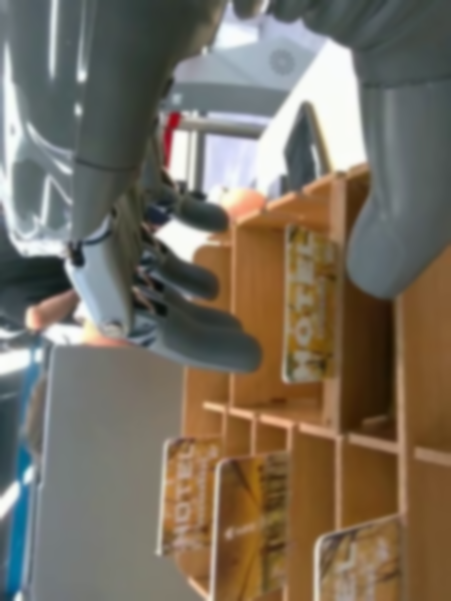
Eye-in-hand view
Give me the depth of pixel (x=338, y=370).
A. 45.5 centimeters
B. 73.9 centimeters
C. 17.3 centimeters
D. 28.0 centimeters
C. 17.3 centimeters
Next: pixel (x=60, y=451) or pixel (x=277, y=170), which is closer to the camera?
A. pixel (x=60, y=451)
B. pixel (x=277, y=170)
A. pixel (x=60, y=451)
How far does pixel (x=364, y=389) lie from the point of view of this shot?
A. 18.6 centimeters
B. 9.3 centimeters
A. 18.6 centimeters
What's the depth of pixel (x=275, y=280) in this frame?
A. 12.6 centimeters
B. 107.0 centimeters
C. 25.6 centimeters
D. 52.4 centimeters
C. 25.6 centimeters
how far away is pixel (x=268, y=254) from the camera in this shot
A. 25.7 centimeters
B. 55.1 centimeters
A. 25.7 centimeters
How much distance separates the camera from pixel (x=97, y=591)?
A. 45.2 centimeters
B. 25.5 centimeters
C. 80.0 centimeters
A. 45.2 centimeters
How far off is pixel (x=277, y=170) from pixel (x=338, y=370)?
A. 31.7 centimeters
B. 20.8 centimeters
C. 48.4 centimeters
C. 48.4 centimeters
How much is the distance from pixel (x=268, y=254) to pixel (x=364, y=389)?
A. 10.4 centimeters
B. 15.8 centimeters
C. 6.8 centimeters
A. 10.4 centimeters
